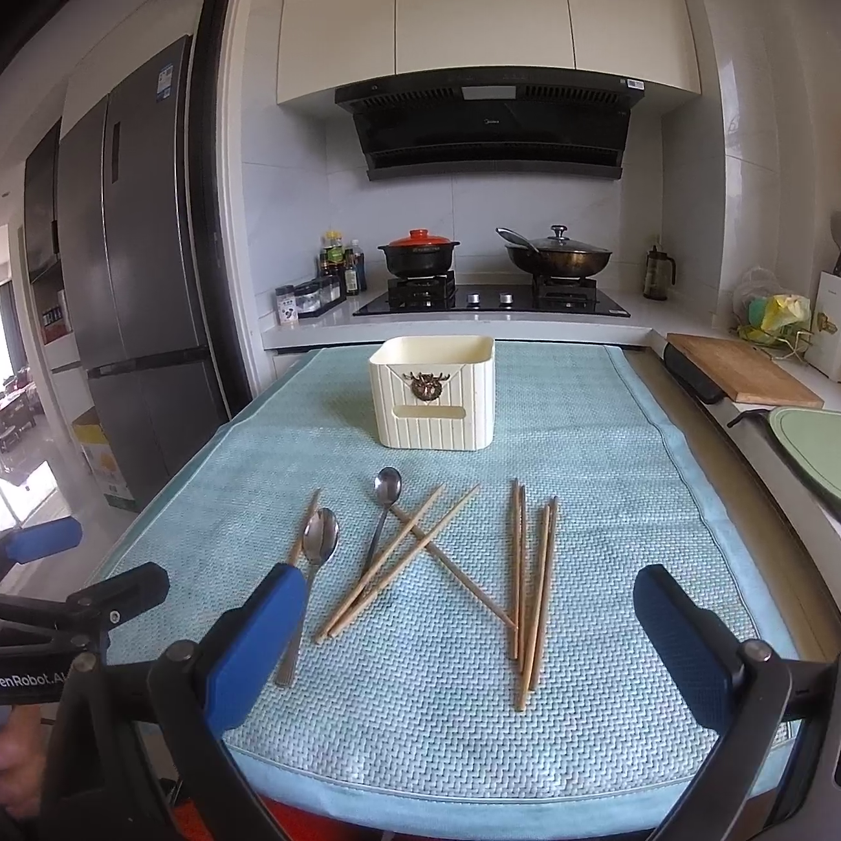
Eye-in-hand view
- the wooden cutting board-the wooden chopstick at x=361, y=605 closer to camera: The wooden chopstick
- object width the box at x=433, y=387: 16 cm
